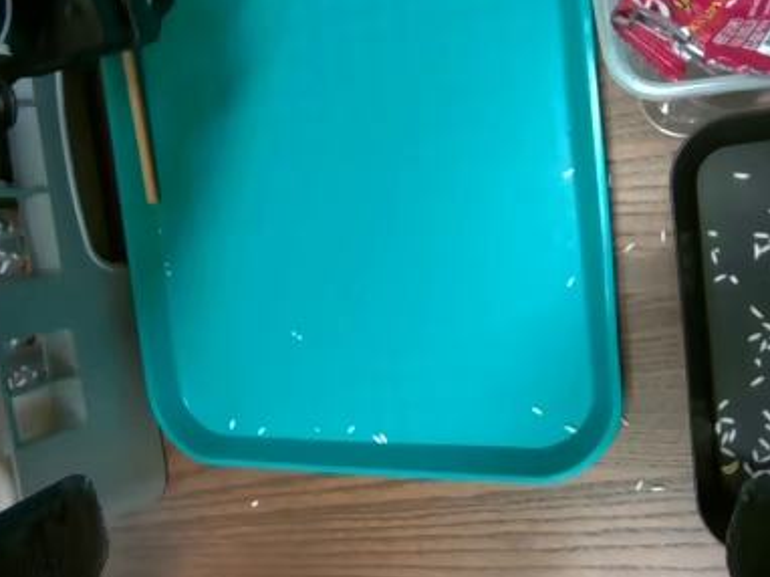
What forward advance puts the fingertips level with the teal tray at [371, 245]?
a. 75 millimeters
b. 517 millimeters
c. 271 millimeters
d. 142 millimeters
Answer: c
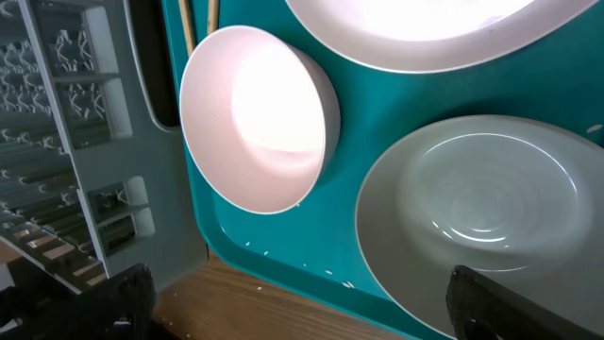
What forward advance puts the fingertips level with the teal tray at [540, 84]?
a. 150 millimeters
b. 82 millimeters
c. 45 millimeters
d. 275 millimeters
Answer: b
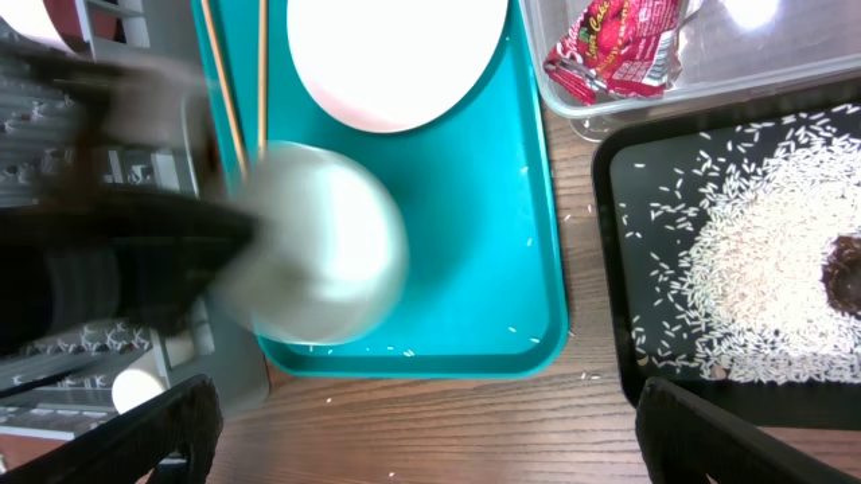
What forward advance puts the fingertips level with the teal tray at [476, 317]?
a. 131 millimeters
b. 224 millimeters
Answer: b
